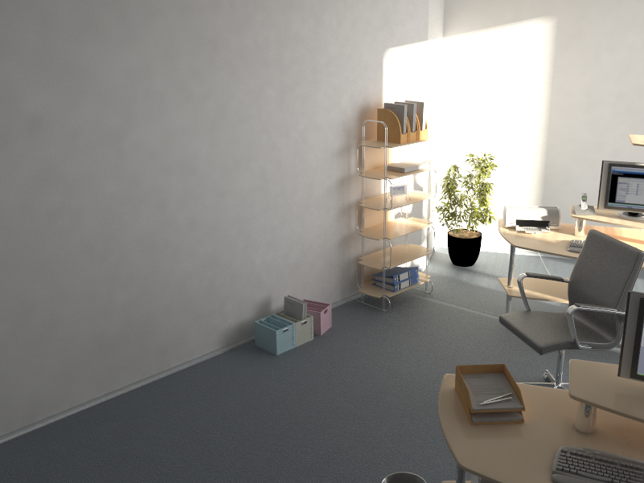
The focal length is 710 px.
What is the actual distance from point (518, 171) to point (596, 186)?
0.75 meters

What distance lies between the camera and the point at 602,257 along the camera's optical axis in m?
4.34

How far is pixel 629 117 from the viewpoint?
6.58 m

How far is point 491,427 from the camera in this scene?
116 inches

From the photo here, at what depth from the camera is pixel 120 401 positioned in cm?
461

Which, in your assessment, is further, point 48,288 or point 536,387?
point 48,288

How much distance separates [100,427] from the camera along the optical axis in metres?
4.33

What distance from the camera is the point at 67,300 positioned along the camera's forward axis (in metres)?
4.32

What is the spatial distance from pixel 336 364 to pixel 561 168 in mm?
3316

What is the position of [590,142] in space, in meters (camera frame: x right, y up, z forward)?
(2.57, 0.95, 6.75)

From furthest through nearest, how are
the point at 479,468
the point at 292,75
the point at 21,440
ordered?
the point at 292,75
the point at 21,440
the point at 479,468

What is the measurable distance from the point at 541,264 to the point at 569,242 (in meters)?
1.79

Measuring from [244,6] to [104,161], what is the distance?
1.42 m

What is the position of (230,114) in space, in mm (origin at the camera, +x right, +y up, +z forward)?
(-624, 866, 4868)

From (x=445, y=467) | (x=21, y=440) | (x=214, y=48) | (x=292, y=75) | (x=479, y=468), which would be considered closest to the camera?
(x=479, y=468)

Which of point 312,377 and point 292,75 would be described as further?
point 292,75

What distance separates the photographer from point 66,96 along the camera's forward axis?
13.3ft

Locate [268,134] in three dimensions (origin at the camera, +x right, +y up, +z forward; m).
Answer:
(-0.39, 0.77, 5.14)

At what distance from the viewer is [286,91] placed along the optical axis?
17.0ft

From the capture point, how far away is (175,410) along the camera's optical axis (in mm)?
4495

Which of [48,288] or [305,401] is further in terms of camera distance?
[305,401]

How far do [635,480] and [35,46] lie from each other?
11.6 ft

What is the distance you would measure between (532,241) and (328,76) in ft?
6.51
